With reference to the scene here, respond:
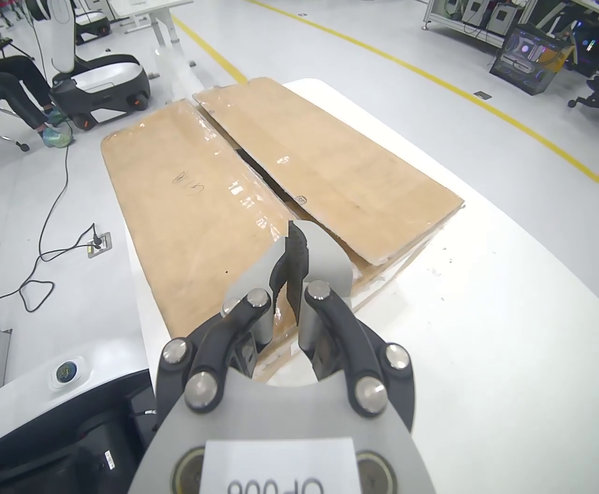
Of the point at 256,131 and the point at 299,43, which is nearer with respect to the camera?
the point at 256,131

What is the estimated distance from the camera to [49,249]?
1.13 metres

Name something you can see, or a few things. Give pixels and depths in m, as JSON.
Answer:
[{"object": "box", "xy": [196, 211], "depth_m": 0.191}]

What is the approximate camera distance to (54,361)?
530 mm

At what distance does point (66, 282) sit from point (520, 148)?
2713 mm

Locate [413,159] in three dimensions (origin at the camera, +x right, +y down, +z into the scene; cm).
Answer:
(25.7, -16.7, 44.5)

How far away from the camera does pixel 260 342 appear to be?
0.288 feet

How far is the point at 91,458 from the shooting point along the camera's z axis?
0.48 metres

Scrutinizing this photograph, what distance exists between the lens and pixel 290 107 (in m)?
0.27

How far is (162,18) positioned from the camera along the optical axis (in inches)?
55.67

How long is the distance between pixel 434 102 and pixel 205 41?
2.72 meters

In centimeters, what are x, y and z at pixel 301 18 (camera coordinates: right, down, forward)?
(18.7, -312.1, 292.9)

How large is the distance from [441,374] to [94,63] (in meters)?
2.57

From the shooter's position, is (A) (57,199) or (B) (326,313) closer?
(B) (326,313)

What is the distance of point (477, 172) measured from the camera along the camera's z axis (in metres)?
1.24

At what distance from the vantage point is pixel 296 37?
8.222 feet

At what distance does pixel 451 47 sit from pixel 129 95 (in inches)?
124.69

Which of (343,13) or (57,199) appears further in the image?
(343,13)
